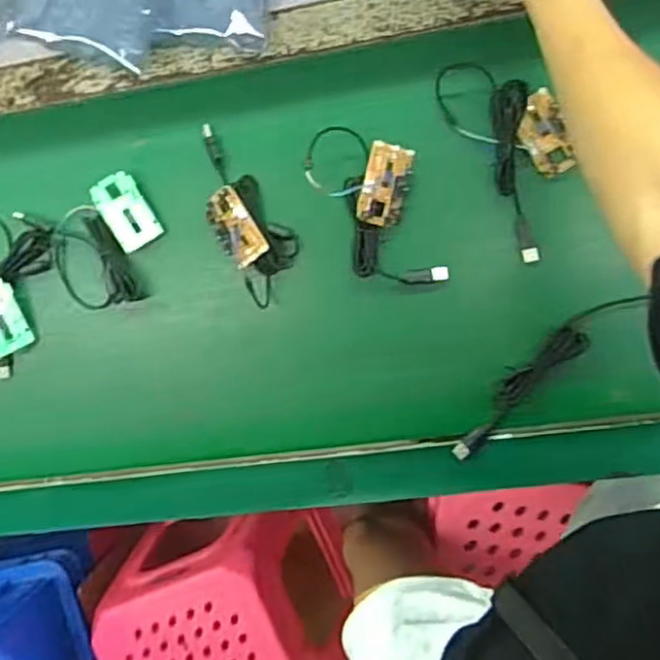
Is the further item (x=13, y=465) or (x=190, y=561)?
(x=190, y=561)

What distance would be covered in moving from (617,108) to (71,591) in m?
1.143

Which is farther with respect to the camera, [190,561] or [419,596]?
[190,561]

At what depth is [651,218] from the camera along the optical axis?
15.19 inches

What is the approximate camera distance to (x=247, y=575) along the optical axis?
1.063 meters

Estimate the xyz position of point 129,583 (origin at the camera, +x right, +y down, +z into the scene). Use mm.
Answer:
(-322, 402, 1120)

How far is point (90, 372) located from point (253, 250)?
0.381m

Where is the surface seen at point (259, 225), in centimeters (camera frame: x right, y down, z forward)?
(-7.2, -10.8, 67.8)

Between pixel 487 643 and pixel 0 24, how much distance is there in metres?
0.781

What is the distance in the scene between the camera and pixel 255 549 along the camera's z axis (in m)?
1.094

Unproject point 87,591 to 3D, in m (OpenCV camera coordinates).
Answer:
(-0.417, 0.444, 1.199)

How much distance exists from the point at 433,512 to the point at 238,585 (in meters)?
0.318

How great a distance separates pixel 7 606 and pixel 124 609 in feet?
0.605

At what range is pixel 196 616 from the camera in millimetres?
1082

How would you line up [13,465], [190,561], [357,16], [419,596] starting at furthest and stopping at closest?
[190,561] > [13,465] > [419,596] > [357,16]

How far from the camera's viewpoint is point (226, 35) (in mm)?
656

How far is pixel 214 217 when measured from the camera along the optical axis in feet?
2.289

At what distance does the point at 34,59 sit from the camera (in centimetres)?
71.1

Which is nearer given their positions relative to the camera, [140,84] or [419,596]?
[140,84]

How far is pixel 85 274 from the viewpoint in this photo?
726mm

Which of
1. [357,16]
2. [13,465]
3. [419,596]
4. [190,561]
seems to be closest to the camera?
[357,16]

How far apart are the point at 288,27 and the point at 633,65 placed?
0.370 m

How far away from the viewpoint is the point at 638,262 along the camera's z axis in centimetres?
39.2
